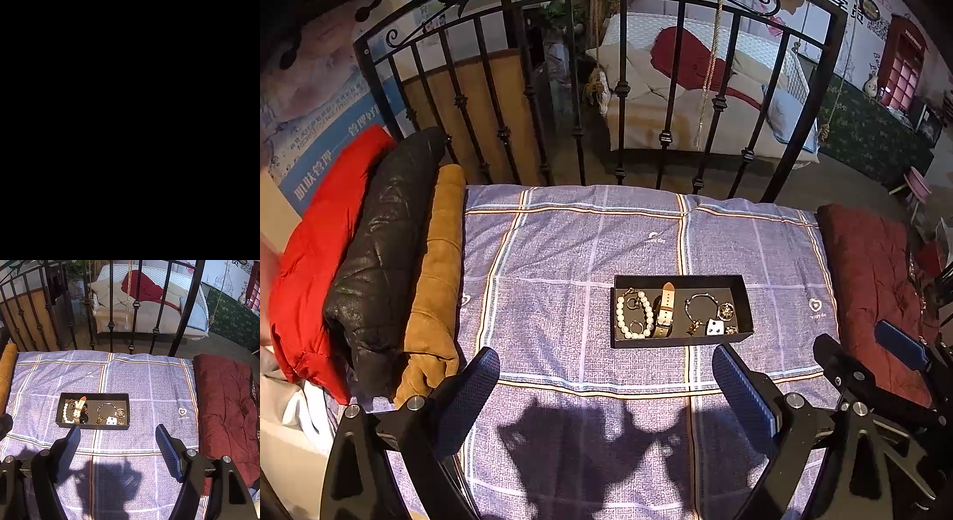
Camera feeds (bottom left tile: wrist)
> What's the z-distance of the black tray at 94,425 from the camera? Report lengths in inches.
Somewhere near 12.7 in.
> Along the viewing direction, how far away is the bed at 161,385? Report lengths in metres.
Estimated at 0.451 m.
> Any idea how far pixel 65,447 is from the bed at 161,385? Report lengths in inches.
Just about 16.0 in.
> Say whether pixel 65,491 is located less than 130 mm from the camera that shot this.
nope
